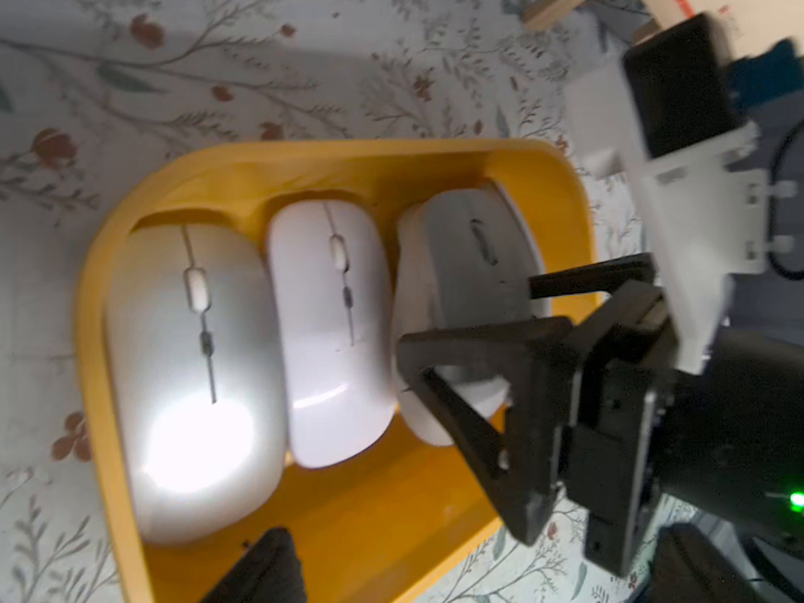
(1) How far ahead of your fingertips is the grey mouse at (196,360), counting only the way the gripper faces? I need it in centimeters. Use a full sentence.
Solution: Along the tool axis, the grey mouse at (196,360) sits beyond the tool tip by 7.8cm.
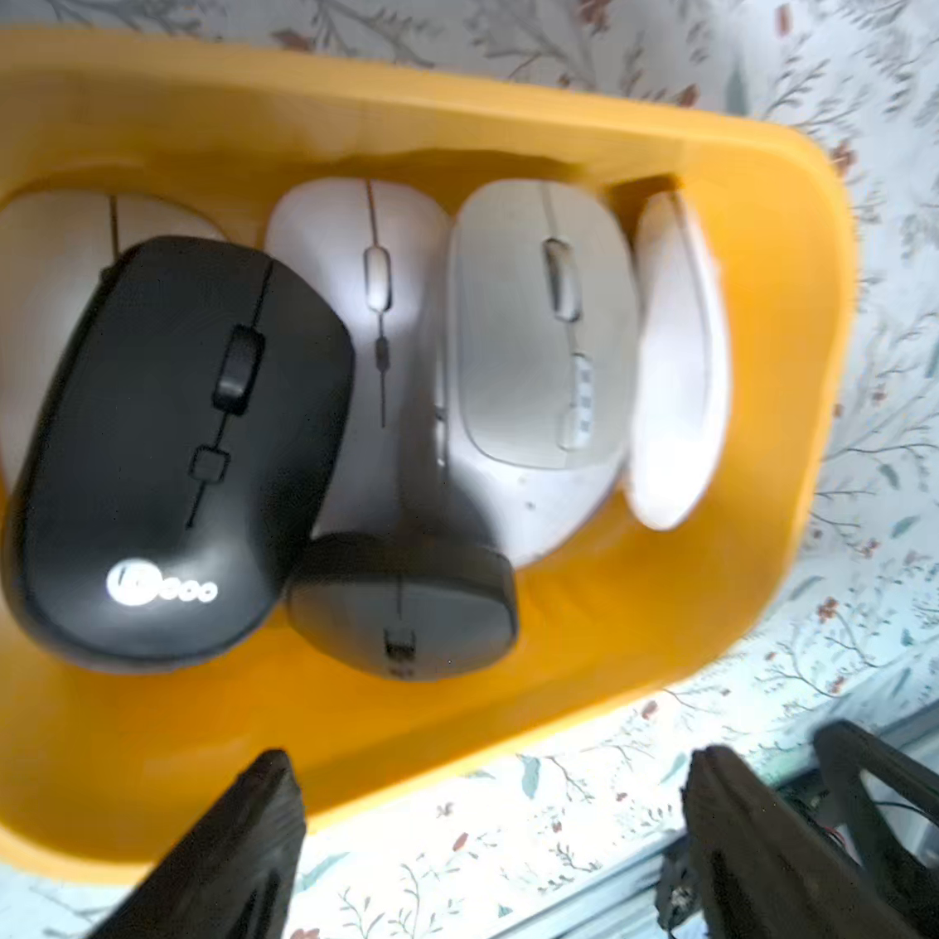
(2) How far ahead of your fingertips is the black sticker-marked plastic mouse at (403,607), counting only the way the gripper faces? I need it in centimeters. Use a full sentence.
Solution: Along the tool axis, the black sticker-marked plastic mouse at (403,607) sits beyond the tool tip by 3.1cm.
